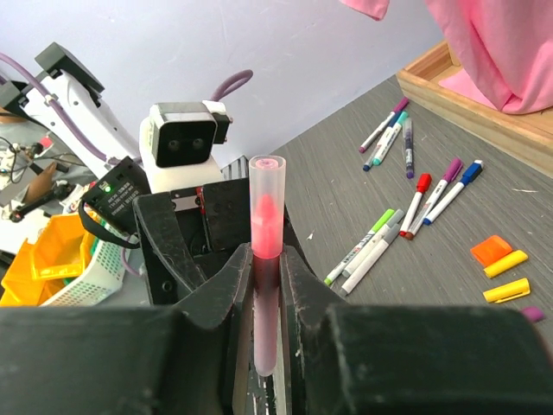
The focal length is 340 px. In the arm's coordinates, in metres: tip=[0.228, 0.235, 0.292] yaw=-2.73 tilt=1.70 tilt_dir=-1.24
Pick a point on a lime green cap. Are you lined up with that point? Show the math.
Lime green cap: at (389, 213)
Spot straight below the gripper: below the picture
Offset right in the picture: about 0.038 m
Offset up in the picture: about 0.257 m
Picture right, in the arm's axes = (cos(yaw), sin(yaw)) = (cos(-2.73), sin(-2.73)) = (-0.916, -0.400)
Picture up, in the arm's axes = (-sin(yaw), cos(yaw)) = (0.400, -0.916)
Move = offset right * picture right + offset up * picture up = 0.038 * (-0.916, -0.400) + 0.257 * (0.400, -0.916) = (0.068, -0.251) m
New position = tip + move = (0.228, 0.235) + (0.068, -0.251) = (0.296, -0.016) m
Length of the move = sqrt(0.068^2 + (-0.251)^2) = 0.260 m
Lined up (within 0.02 m)? 0.260 >= 0.02, so no
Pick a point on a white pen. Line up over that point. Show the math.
White pen: at (455, 166)
Spot straight below the gripper: below the picture
Offset right in the picture: about 0.143 m
Offset up in the picture: about 0.291 m
Picture right, in the arm's axes = (cos(yaw), sin(yaw)) = (cos(-2.73), sin(-2.73)) = (-0.916, -0.400)
Picture up, in the arm's axes = (-sin(yaw), cos(yaw)) = (0.400, -0.916)
Move = offset right * picture right + offset up * picture up = 0.143 * (-0.916, -0.400) + 0.291 * (0.400, -0.916) = (-0.015, -0.324) m
New position = tip + move = (0.228, 0.235) + (-0.015, -0.324) = (0.213, -0.089) m
Length of the move = sqrt((-0.015)^2 + (-0.324)^2) = 0.324 m
Lined up already (within 0.02 m)? 0.324 >= 0.02, so no
